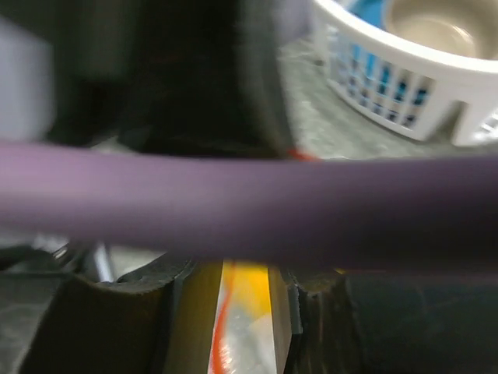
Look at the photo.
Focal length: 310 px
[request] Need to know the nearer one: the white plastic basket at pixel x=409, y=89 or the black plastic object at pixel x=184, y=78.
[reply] The black plastic object.
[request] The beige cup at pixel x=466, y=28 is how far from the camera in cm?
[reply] 38.2cm.
